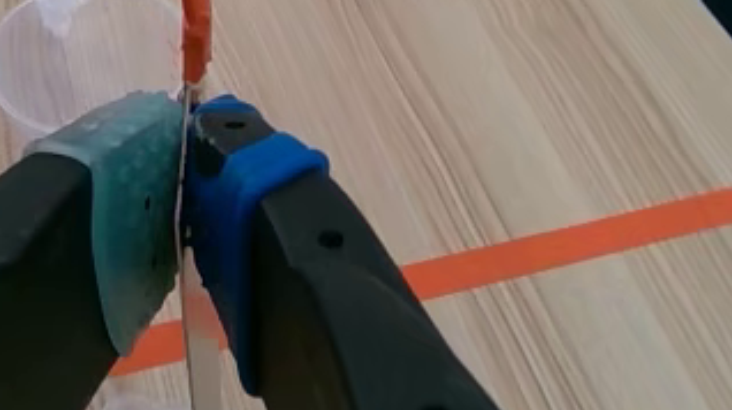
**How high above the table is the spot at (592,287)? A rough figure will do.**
0 in.

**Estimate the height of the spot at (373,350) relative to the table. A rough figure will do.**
13 in.

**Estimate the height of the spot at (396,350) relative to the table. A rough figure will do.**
13 in.

